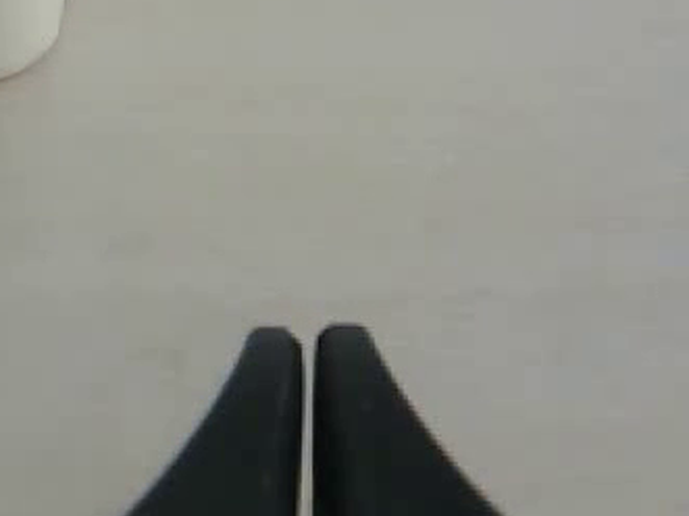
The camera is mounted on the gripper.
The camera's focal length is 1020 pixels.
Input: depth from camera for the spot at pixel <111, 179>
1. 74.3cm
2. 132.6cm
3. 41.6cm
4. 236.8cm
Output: 3
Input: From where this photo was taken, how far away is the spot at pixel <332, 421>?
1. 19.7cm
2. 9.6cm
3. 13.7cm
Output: 2
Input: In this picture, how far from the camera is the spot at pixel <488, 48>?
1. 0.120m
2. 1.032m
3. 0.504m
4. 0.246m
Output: 3
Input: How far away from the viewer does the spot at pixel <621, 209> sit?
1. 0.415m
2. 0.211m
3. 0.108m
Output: 1
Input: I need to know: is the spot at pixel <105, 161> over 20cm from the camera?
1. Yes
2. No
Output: 1
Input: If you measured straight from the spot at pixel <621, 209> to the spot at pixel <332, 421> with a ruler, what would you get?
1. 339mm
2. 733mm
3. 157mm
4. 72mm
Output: 1
